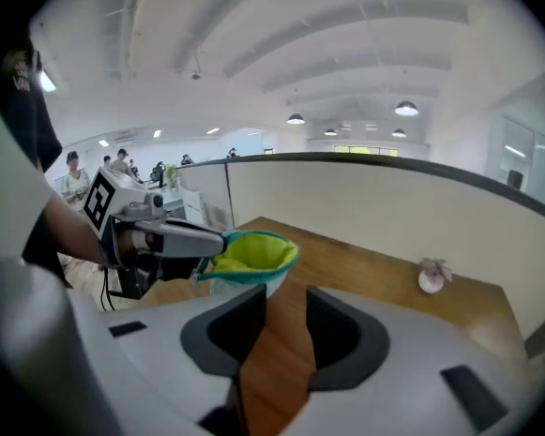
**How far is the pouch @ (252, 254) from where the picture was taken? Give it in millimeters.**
177 millimetres

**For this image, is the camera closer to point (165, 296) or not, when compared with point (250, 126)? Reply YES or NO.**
YES

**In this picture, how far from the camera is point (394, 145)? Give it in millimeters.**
3377 millimetres

